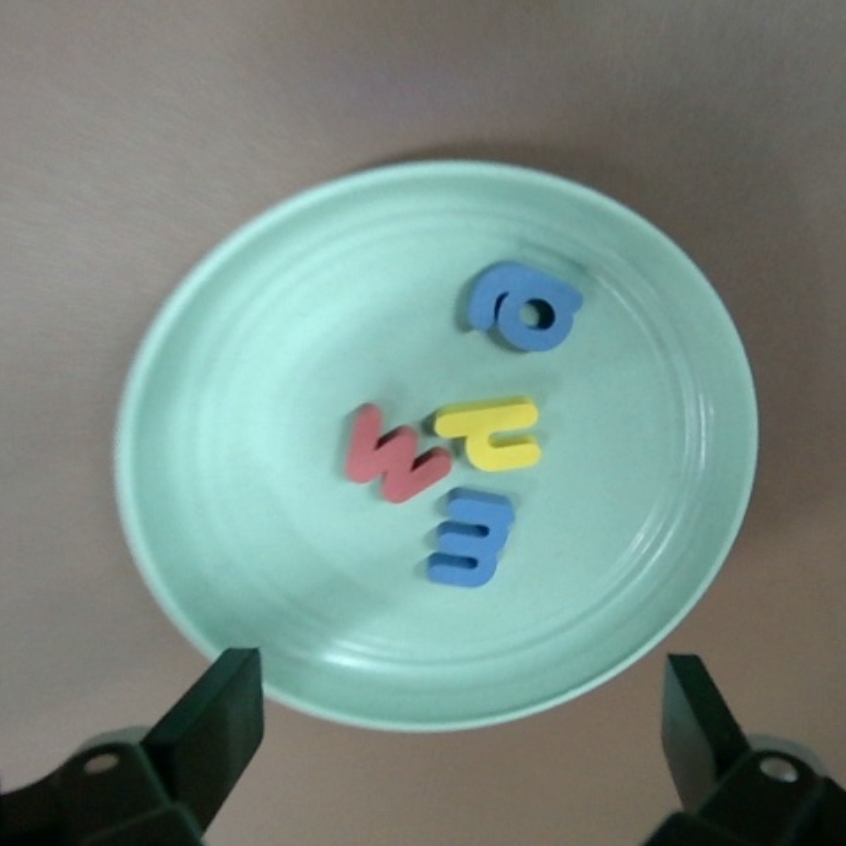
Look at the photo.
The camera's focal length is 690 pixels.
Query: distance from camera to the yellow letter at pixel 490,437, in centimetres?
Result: 23.0 cm
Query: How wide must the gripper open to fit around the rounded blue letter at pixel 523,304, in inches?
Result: 1.3 in
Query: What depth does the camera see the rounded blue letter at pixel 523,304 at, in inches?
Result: 8.4 in
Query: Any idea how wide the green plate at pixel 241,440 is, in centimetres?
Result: 19.6 cm
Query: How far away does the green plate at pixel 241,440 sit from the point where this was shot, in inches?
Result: 8.6 in
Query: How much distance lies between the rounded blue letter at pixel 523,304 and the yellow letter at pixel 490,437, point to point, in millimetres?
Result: 46 mm
